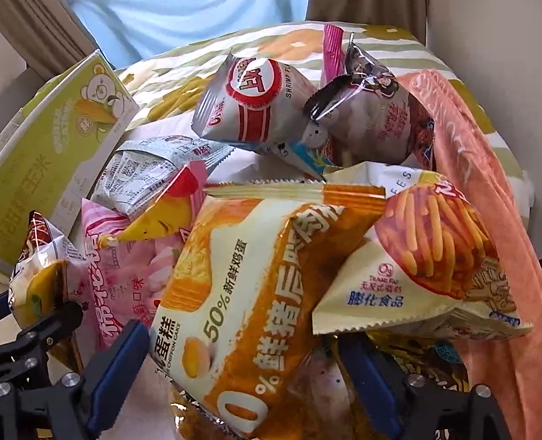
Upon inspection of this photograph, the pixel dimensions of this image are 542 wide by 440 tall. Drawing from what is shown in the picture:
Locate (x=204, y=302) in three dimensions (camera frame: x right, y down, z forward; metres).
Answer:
(-0.021, 0.027, 0.082)

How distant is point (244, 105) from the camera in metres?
0.15

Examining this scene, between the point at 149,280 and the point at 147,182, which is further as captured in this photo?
the point at 147,182

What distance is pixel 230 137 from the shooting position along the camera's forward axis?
0.503 ft

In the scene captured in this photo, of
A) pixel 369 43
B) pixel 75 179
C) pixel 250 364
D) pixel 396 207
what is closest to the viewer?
pixel 250 364

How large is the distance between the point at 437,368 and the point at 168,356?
0.12 metres

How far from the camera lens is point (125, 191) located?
0.497 feet

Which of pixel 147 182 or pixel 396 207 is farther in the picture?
pixel 147 182

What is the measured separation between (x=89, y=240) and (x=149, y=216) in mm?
37

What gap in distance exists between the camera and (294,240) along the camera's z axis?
3.03 inches

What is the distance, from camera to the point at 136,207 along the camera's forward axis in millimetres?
138

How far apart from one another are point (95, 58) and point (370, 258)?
1.088 feet

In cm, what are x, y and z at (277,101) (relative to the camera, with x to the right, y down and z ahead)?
(0.6, -7.3, 15.3)

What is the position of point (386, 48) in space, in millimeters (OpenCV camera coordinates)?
(359, -523, 631)

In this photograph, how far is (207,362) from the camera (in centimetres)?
7.5

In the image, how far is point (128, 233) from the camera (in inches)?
4.50

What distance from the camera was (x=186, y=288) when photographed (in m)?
0.09

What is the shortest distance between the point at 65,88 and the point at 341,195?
0.903 feet

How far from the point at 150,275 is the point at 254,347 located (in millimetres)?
71

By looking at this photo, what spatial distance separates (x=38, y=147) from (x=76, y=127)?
0.169 feet

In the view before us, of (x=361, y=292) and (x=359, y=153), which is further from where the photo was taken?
(x=359, y=153)

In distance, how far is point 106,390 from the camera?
56 millimetres

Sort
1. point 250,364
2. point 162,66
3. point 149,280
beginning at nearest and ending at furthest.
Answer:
point 250,364, point 149,280, point 162,66
